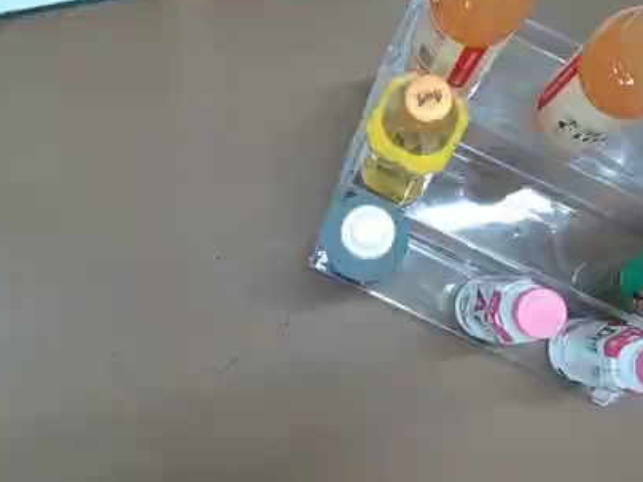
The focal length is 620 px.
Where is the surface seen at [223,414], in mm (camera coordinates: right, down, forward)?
(-105, 188, 658)

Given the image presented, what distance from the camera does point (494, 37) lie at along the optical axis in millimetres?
377

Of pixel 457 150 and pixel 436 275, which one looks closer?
pixel 457 150

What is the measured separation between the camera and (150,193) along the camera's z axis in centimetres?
68.2

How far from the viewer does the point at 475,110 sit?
1.578ft

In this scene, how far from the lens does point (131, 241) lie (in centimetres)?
67.8

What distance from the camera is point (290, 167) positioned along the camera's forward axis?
678 mm

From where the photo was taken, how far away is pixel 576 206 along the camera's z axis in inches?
24.12

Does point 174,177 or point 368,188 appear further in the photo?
point 174,177

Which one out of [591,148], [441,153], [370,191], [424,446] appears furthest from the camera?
[424,446]

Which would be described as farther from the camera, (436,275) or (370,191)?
(436,275)

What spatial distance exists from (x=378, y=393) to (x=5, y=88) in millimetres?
527

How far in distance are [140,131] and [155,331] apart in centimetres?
21.9

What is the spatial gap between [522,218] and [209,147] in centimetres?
34.1

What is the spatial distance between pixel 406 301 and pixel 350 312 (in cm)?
6.1

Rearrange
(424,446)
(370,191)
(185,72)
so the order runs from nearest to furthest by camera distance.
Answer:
1. (370,191)
2. (424,446)
3. (185,72)

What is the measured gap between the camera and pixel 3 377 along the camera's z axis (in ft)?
2.20

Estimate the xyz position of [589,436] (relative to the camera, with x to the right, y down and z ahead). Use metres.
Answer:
(0.290, 0.211, 0.640)

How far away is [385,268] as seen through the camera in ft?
1.56

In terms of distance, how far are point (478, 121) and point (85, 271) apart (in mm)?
444

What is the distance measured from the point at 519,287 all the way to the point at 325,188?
25.7cm

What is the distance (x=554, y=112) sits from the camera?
42.8 centimetres

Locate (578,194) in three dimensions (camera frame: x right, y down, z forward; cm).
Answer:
(24.3, -4.3, 57.7)
